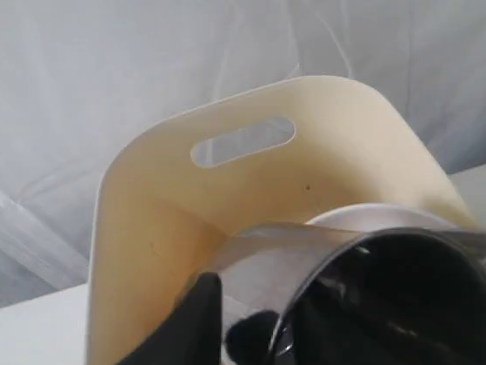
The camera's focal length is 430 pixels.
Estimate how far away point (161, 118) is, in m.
0.363
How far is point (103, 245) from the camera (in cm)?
23.5
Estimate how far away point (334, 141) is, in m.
0.306
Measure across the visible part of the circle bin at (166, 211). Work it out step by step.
Physical span ~ 18.3 cm
Opposite edges: (91, 264), (415, 134)
Span in the image = sqrt((415 - 91)**2 + (264 - 134)**2) = 349 px
